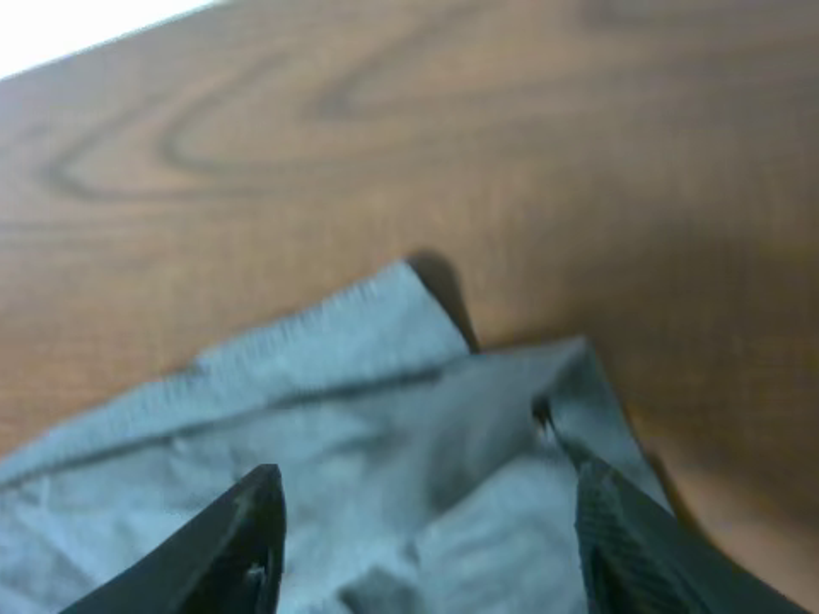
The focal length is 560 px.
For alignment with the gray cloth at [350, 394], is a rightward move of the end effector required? no
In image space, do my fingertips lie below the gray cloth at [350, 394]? Yes.
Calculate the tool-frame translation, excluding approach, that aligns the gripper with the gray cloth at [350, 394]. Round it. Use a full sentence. Aligning the claw with the gray cloth at [350, 394] in gripper coordinates takes 3 cm left and 5 cm down.
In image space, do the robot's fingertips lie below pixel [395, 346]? Yes.
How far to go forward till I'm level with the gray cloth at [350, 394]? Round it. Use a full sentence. Along the tool axis, the gray cloth at [350, 394] sits beyond the tool tip by 11 cm.
